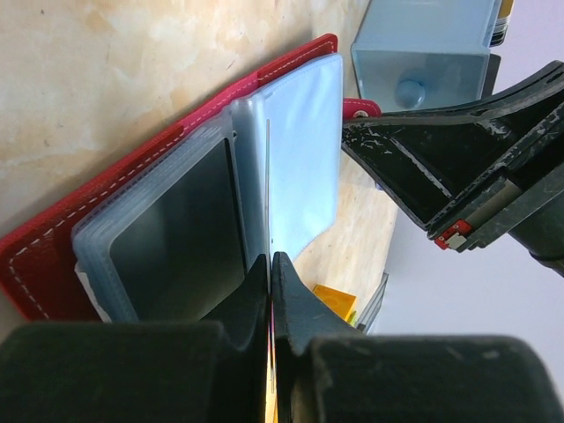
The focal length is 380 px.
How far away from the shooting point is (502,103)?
0.186 metres

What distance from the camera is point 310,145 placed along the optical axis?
0.164 m

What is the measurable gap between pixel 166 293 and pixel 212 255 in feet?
0.073

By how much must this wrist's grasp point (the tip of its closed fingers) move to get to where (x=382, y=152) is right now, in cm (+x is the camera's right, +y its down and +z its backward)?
(6.1, -5.3, -7.2)

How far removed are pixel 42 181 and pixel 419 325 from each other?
2.605 feet

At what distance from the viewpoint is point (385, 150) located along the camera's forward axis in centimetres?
21.9

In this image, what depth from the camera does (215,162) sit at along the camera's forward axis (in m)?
0.111

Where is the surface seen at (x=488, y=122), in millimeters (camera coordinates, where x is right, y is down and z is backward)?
(102, -44, -188)

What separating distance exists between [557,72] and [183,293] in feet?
0.637

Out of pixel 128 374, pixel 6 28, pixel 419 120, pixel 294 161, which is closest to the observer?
pixel 128 374

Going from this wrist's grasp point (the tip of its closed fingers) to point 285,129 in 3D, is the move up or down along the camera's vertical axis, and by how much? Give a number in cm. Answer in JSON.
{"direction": "up", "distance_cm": 5.1}

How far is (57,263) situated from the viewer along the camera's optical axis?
79mm

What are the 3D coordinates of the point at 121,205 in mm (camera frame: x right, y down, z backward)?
(-36, -1, -84)

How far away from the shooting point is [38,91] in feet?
0.238

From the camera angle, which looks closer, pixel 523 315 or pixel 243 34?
pixel 243 34

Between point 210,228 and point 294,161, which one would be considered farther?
point 294,161

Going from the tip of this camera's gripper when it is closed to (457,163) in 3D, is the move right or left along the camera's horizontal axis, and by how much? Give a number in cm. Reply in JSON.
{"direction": "right", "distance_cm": 9.6}

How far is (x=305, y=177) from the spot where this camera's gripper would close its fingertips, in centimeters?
4.1

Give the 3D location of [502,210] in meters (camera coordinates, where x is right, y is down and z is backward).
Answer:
(0.107, -0.001, -0.186)

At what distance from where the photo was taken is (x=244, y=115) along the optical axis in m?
0.125

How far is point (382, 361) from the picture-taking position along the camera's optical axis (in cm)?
3.3

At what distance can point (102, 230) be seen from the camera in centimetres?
7.8

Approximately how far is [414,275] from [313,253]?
541 millimetres

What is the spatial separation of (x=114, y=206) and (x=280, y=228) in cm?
8.8

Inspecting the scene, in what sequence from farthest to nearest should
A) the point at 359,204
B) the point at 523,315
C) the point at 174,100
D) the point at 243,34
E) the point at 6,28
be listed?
the point at 523,315
the point at 359,204
the point at 243,34
the point at 174,100
the point at 6,28

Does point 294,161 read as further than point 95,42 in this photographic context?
Yes
